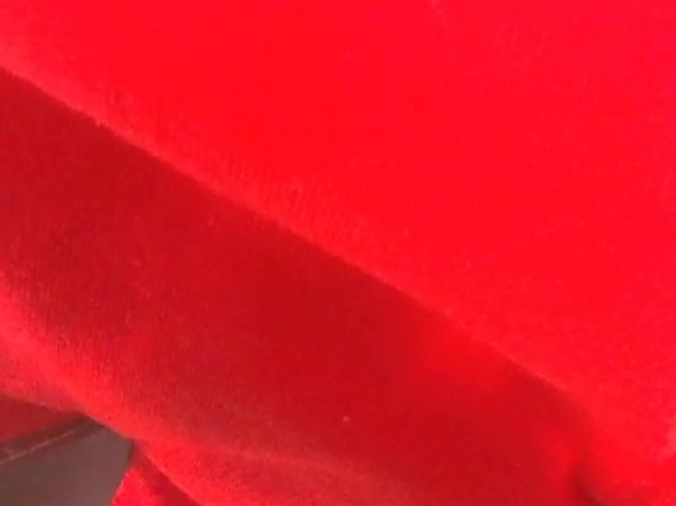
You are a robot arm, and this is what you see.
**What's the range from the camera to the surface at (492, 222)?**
Roughly 11.2 cm

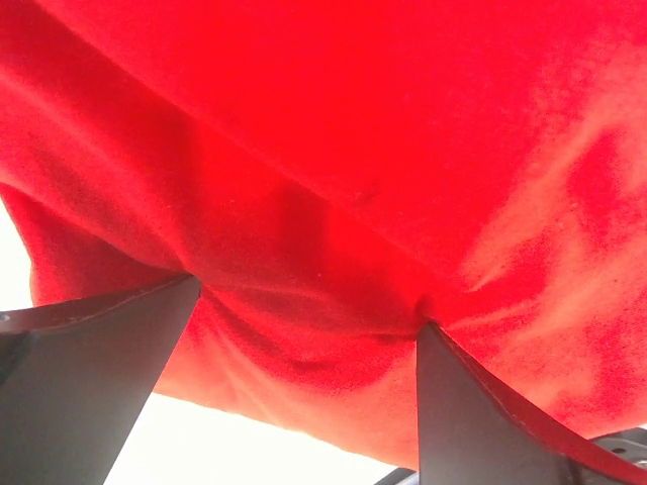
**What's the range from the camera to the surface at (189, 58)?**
Roughly 9.9 cm

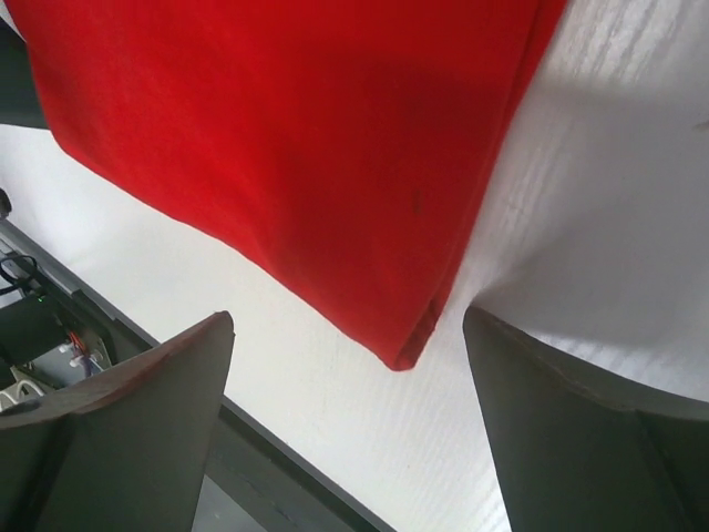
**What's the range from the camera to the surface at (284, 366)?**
Roughly 26.0 cm

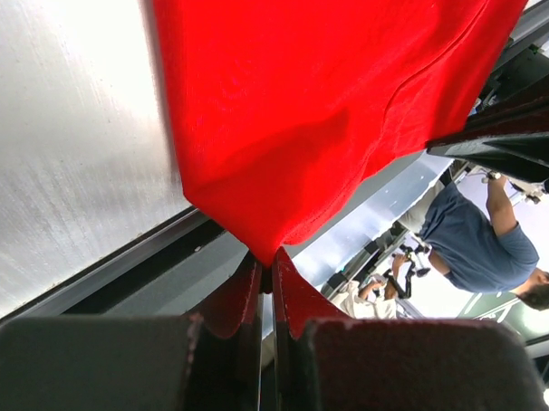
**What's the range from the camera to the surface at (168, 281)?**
Roughly 17.1 cm

